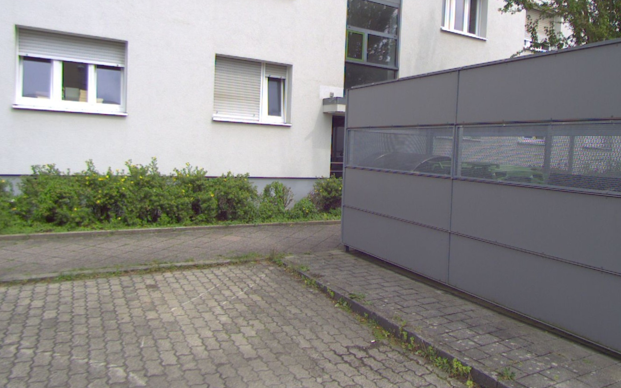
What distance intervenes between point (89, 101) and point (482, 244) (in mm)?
7614

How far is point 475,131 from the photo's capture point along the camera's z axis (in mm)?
4355

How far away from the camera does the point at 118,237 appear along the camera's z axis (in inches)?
266

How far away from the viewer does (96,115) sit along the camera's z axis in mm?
8630

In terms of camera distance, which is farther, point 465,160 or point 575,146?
point 465,160

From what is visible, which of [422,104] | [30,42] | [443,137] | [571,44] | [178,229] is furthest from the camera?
[30,42]

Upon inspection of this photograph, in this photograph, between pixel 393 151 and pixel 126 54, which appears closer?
pixel 393 151

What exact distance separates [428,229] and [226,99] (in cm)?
625

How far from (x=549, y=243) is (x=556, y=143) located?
0.79 metres

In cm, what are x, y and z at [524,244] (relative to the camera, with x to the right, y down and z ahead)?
(186, 43, 393)

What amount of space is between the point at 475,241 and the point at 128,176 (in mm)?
5856

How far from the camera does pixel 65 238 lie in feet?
21.6

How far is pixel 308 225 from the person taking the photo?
8.12 meters

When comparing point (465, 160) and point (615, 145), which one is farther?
point (465, 160)

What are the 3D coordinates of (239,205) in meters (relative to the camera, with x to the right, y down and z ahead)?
(-1.26, 0.19, 8.40)

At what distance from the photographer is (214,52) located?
9720mm

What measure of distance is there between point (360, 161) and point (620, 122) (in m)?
3.44

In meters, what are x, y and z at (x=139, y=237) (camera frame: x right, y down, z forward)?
(-2.41, 0.58, 6.75)

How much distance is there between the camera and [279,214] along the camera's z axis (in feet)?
28.3

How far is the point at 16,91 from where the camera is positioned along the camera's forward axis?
8.34 m

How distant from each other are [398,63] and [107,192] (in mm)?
7497

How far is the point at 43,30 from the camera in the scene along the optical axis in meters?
8.37

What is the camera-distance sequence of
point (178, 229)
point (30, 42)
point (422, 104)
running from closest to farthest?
point (422, 104) → point (178, 229) → point (30, 42)
